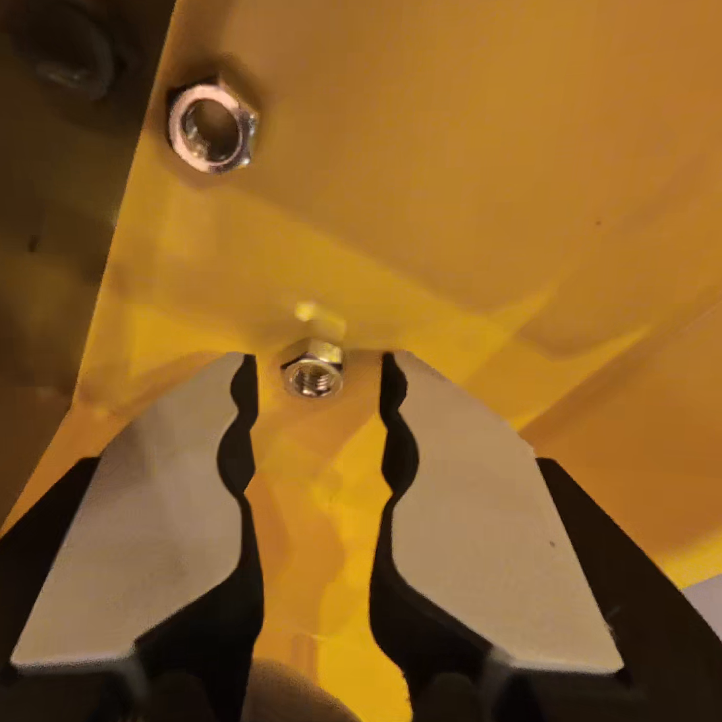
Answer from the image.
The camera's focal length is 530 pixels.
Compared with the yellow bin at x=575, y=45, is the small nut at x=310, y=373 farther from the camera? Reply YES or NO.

YES

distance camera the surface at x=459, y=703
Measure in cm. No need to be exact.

6cm

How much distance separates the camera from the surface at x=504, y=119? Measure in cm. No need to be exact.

11cm

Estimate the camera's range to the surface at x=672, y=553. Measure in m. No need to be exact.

0.12m

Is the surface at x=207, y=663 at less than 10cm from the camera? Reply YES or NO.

YES

